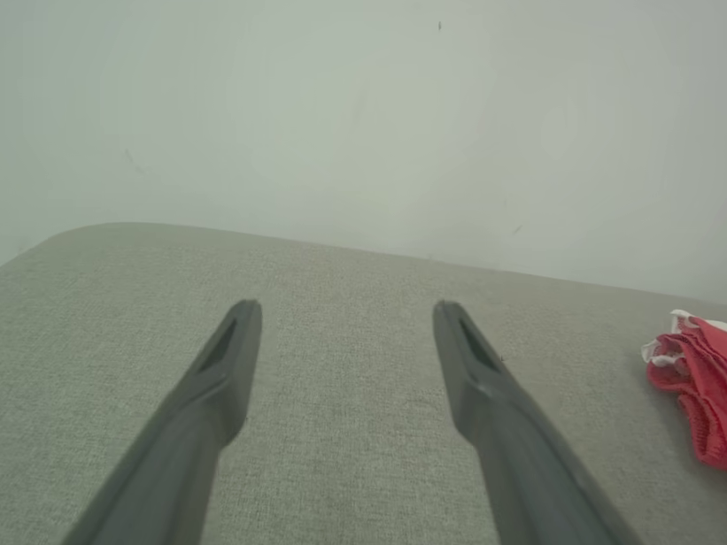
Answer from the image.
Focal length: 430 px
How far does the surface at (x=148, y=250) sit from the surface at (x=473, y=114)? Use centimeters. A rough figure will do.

45 cm

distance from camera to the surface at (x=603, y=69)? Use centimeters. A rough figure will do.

59 cm

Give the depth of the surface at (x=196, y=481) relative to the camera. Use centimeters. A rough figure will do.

7 cm

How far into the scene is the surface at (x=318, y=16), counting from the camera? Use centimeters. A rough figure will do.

55 cm

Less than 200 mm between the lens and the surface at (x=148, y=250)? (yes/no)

no

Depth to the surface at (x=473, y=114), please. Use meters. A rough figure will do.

0.61 m

